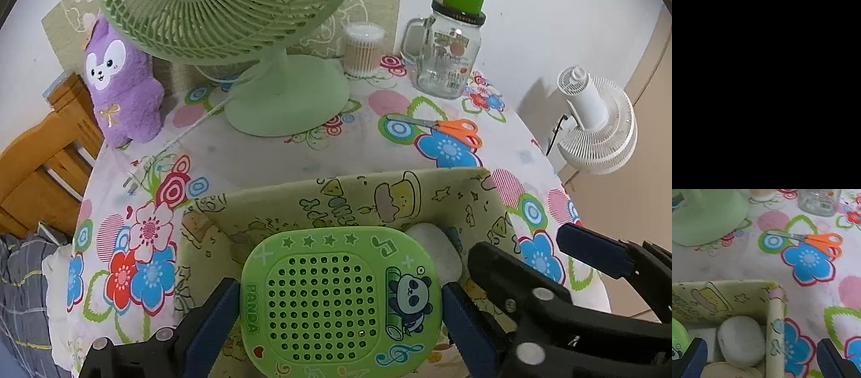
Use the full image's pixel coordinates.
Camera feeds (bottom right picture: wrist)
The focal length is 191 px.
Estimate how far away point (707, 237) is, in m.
0.324
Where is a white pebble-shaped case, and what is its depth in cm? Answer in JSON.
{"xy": [741, 340], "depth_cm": 18.2}
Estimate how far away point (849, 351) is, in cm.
21.3
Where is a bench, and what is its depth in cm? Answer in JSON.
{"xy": [856, 272], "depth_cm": 26.3}
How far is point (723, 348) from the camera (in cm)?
17.9
